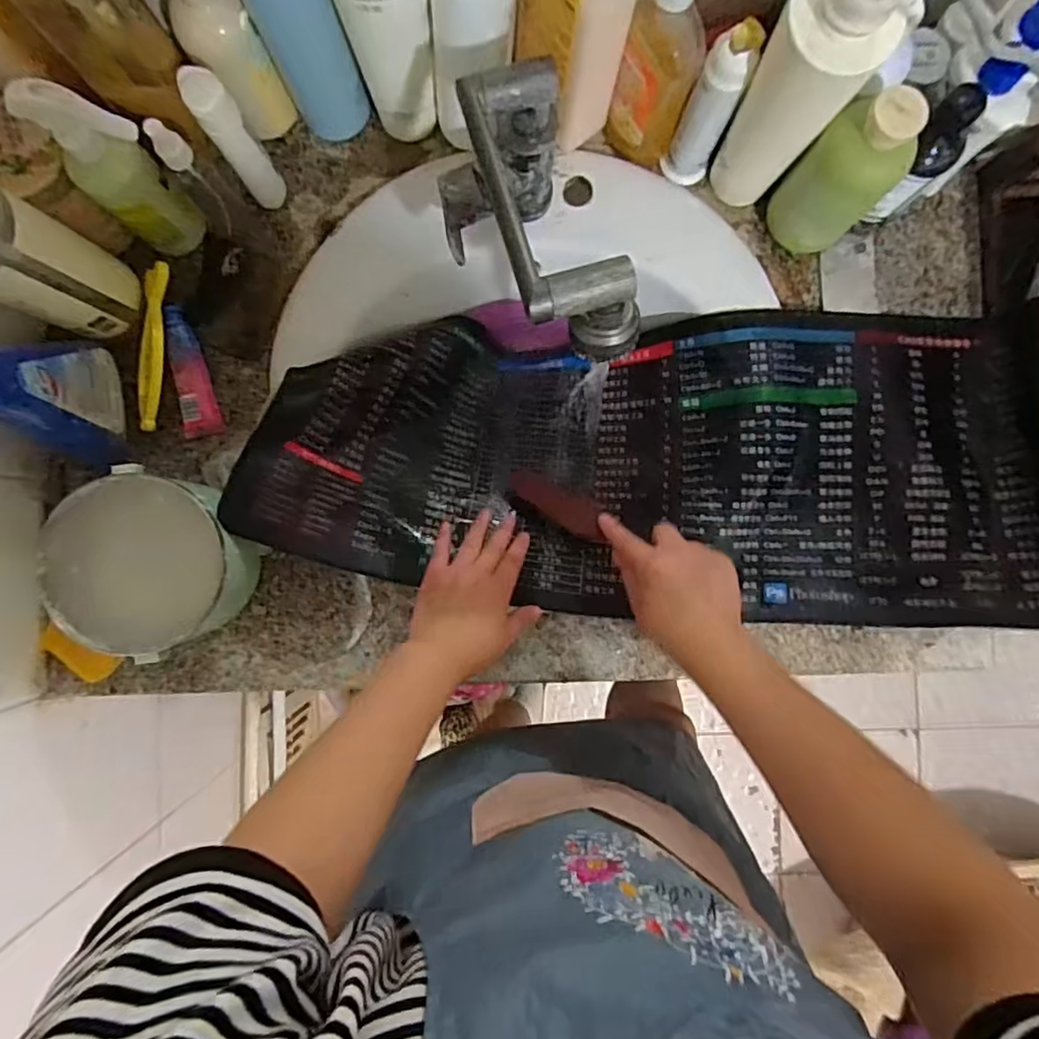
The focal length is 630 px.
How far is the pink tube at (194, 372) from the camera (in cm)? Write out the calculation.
Endpoints: (176, 306), (204, 437)
True size ≈ 12.4 cm
Size in the image = √((204 − 176)² + (437 − 306)²) = 134 px
Depth = focal length × true size / size in the image = 630 × 12.4 / 134 = 58.3 cm
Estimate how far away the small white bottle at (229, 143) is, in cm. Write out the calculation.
Endpoints: (183, 65), (282, 206)
True size ≈ 14.3 cm
Size in the image = √((282 − 183)² + (206 − 65)²) = 172 px
Depth = focal length × true size / size in the image = 630 × 14.3 / 172 = 52.4 cm
